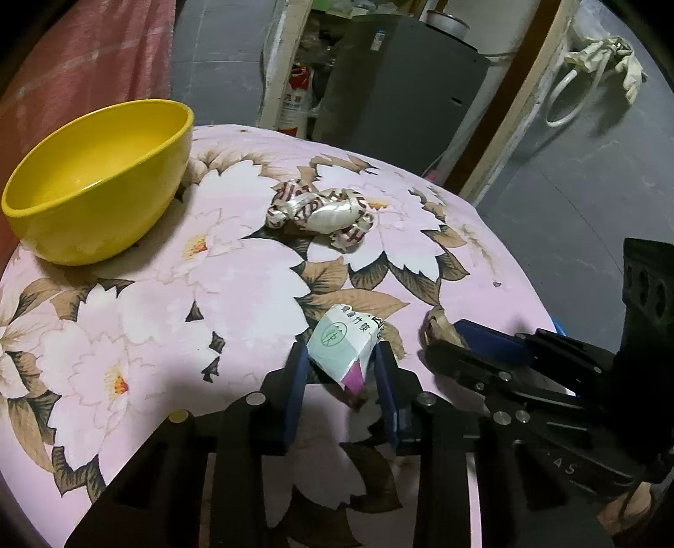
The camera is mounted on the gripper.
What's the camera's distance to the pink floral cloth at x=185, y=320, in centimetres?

Depth: 11.1 cm.

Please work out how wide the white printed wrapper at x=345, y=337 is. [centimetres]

roughly 2.9 cm

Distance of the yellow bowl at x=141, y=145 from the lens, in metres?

Roughly 0.133 m.

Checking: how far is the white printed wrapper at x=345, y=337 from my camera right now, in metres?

Close to 0.114 m.

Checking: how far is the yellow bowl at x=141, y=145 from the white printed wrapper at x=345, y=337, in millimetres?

About 202 mm, straight-line.

